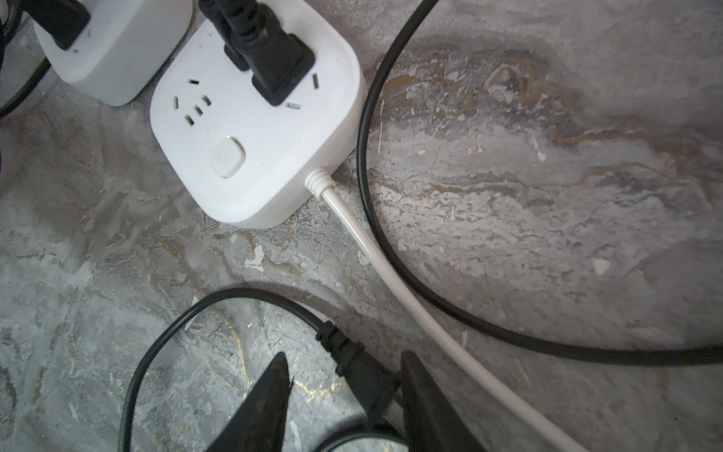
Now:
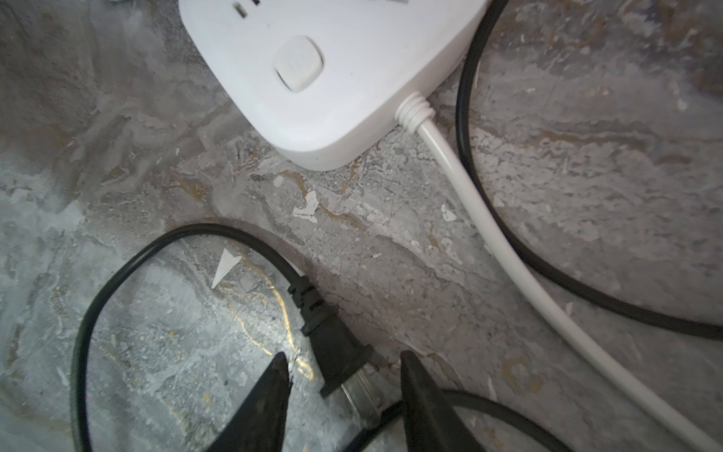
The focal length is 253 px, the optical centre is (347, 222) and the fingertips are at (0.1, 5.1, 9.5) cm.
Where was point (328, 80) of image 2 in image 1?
[248, 168]
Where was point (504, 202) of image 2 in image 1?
[406, 246]
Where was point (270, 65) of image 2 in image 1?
[208, 160]
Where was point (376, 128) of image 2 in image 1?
[293, 197]
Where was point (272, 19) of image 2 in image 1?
[211, 125]
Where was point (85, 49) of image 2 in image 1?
[97, 143]
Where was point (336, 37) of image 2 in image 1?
[254, 135]
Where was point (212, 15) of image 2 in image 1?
[171, 124]
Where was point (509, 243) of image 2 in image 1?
[409, 282]
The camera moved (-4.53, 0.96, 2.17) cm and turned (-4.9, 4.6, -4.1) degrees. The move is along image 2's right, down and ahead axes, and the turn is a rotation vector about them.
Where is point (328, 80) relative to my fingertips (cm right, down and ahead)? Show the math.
Match in image 1: (248, 168)
Lens distortion: small
With the camera's turn undone = (248, 168) rotated by (4.9, -4.6, 4.1) degrees = (226, 134)
Parallax in x = 226 - 328 = -102 px
Pixels from centre = 226 - 347 = -121 px
Depth = (focal length * move right - pixels from centre * move ahead) / parallax = (253 * (-4.53) - (-121) * 2.17) / (-102) = (-1146.09 - (-262.57)) / (-102) = -883.52 / (-102) = 8.7 cm
Right of the camera: about -0.6 cm
Down from the camera: about -4.6 cm
Offset = (right, down, depth) - fingertips = (-0.6, -4.6, 8.7) - (0.1, 5.1, 9.5) = (-0.7, -9.7, -0.8) cm
If I closed now, would that point be between the fingertips? no
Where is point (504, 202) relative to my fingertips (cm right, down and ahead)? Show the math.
Match in image 1: (406, 246)
Lens distortion: small
With the camera's turn undone = (406, 246) rotated by (4.9, -4.6, 4.1) degrees = (384, 227)
Parallax in x = 384 - 504 = -120 px
Pixels from centre = 384 - 347 = 37 px
Depth = (focal length * move right - pixels from centre * move ahead) / parallax = (253 * (-4.53) - 37 * 2.17) / (-120) = (-1146.09 - 80.29) / (-120) = -1226.38 / (-120) = 10.2 cm
Right of the camera = (x - centre x) * depth / focal length = (504 - 347) * 10.2 / 253 = 6.3 cm
Down from the camera = (y - centre y) * depth / focal length = (202 - 222) * 10.2 / 253 = -0.8 cm
Offset = (right, down, depth) - fingertips = (6.3, -0.8, 10.2) - (0.1, 5.1, 9.5) = (6.2, -5.9, 0.7) cm
If I closed now, would that point be between the fingertips? no
